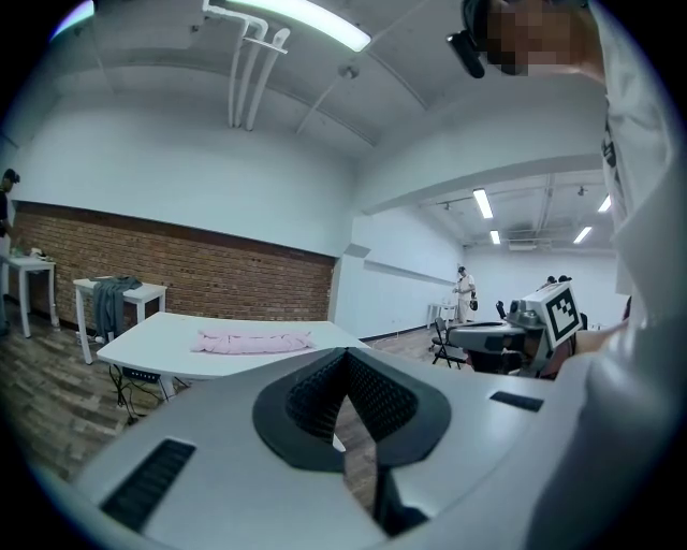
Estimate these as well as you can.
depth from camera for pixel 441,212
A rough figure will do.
I'd say 377 centimetres.
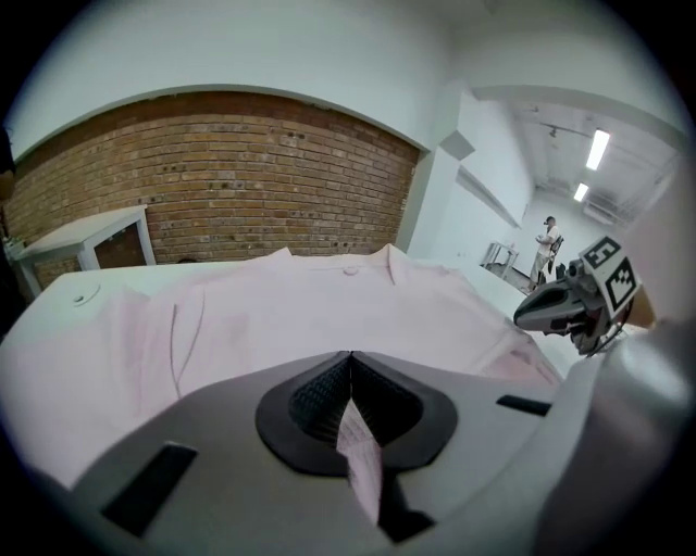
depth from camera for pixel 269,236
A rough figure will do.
I'd say 110 centimetres.
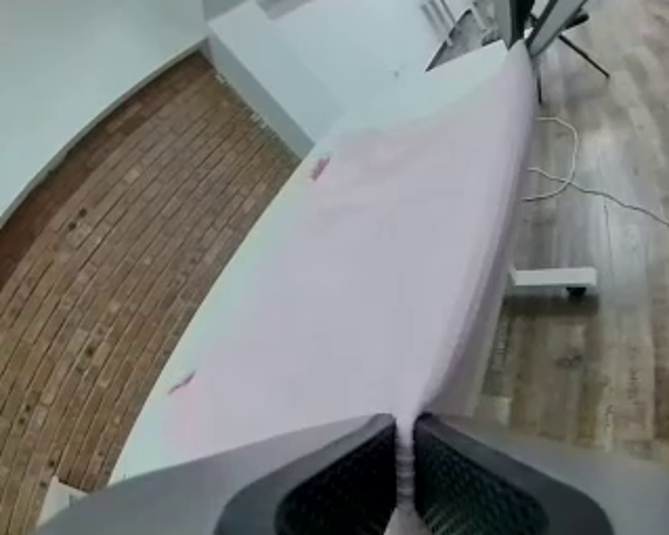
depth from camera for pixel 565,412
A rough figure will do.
I'd say 69 centimetres.
